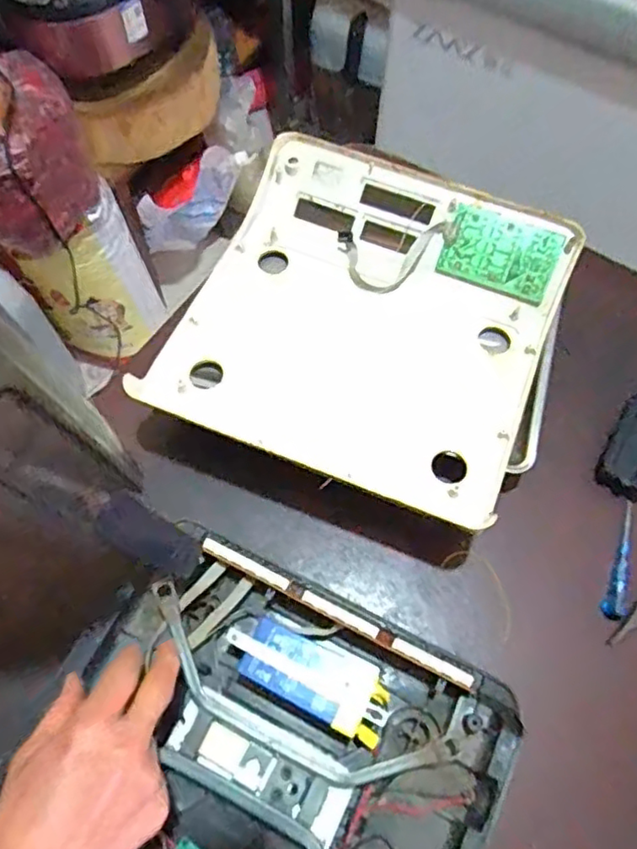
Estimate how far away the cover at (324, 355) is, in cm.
60.3
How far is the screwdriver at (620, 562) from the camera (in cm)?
56.3
